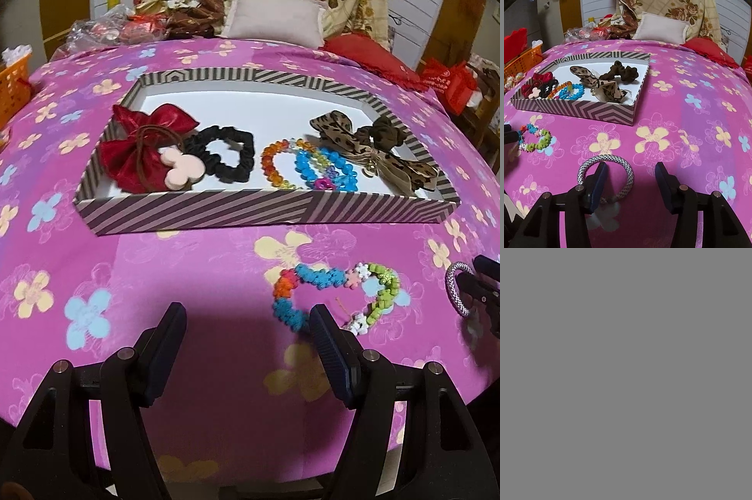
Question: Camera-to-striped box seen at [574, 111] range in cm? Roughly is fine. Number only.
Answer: 16

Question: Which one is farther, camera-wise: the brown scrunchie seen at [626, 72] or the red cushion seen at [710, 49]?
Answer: red cushion

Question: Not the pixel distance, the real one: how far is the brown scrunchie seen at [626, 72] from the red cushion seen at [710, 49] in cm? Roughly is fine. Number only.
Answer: 67

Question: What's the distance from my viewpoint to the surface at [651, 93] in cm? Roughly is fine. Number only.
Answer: 21

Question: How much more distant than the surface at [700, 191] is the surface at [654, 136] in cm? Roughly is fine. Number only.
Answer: 5

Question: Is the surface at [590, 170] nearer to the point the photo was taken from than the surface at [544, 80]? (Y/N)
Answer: Y

